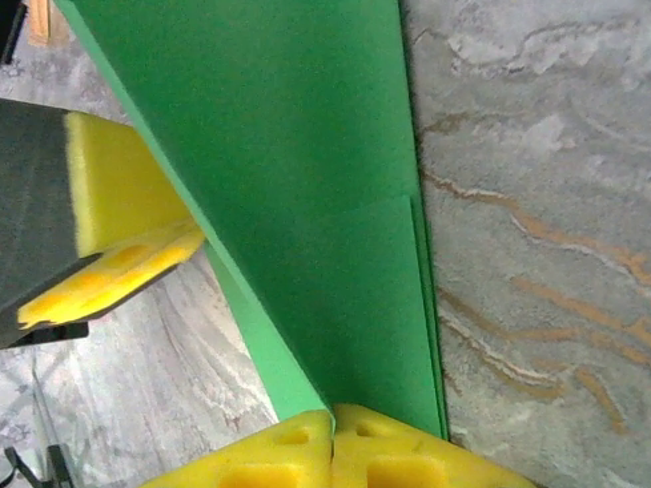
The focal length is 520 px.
Work out how far pixel (559, 233) is from pixel (125, 137). [mm] No need to be exact. -> 100 millimetres
what depth is pixel (352, 350) at
[mm] No need to be exact. -> 90 millimetres
Less than 60 millimetres from the camera: is that where pixel (388, 5) is? True or false? -> False
Please give distance of pixel (192, 398) from the paper at (258, 104). [mm] No need to be exact. -> 131 millimetres
The paper at (258, 104) is how far from the camera? [mm] No need to be exact. -> 85 millimetres
